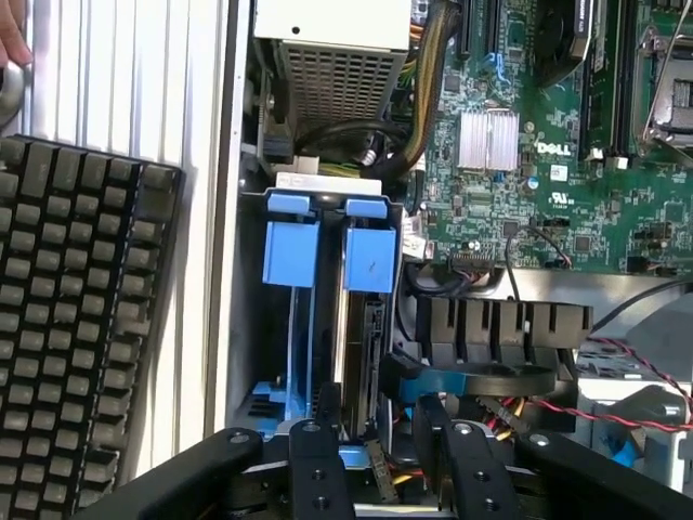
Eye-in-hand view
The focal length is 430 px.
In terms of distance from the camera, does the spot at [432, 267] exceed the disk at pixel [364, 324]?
Yep

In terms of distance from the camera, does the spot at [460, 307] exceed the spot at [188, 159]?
Nope

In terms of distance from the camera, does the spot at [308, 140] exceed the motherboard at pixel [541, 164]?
Nope

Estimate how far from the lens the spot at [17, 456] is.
29.7 cm

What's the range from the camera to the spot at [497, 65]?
30.9 cm

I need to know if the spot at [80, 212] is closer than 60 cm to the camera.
Yep

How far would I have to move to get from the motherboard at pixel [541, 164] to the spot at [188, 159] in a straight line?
27.4 cm

